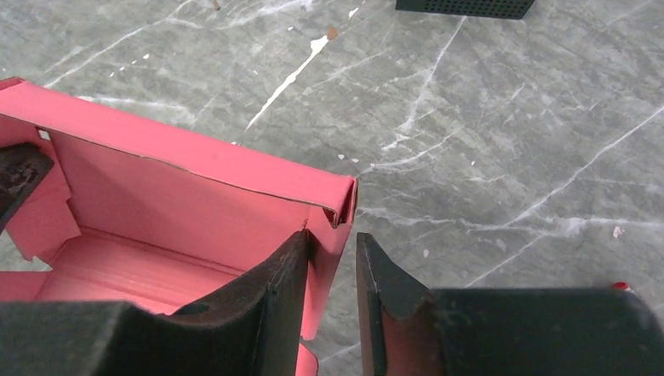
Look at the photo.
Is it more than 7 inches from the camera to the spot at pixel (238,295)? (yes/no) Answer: no
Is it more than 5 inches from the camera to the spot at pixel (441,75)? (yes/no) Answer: yes
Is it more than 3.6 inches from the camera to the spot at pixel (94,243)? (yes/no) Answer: yes
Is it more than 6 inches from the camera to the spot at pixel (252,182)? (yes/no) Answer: no
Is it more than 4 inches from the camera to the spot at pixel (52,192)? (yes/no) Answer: yes
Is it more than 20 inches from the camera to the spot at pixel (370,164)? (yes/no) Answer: no
